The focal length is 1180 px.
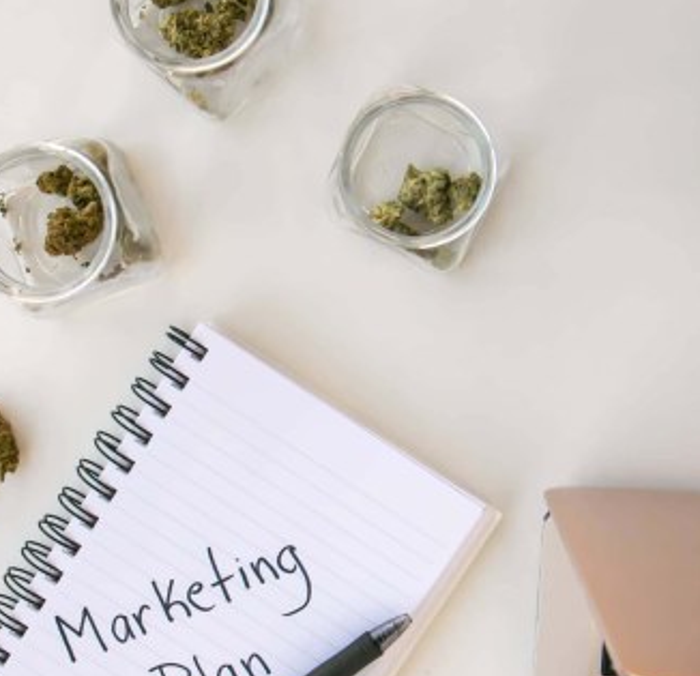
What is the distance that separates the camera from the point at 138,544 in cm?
67

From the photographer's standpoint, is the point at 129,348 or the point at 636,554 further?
the point at 129,348

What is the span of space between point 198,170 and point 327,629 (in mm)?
265

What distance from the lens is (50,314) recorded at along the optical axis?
2.21 feet

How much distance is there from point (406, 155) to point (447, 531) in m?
0.21

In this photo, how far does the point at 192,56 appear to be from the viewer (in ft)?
2.07

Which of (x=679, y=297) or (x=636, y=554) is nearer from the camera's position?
(x=636, y=554)

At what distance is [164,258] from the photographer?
0.67 metres

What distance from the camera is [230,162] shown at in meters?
0.66

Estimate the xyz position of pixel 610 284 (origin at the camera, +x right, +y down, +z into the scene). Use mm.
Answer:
(145, -30, 646)

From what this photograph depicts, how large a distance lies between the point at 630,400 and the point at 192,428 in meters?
0.25

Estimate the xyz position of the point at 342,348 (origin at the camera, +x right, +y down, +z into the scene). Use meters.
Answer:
(0.00, 0.01, 0.66)

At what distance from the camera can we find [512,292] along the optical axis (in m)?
0.65

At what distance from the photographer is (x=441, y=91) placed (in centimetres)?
65

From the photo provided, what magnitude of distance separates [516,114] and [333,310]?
15 centimetres

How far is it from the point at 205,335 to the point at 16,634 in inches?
7.8

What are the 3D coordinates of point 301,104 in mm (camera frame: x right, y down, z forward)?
(-26, -128, 656)

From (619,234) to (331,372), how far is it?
0.58 ft

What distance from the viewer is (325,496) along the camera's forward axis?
657 mm

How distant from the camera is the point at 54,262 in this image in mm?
656

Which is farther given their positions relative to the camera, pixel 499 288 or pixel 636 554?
pixel 499 288
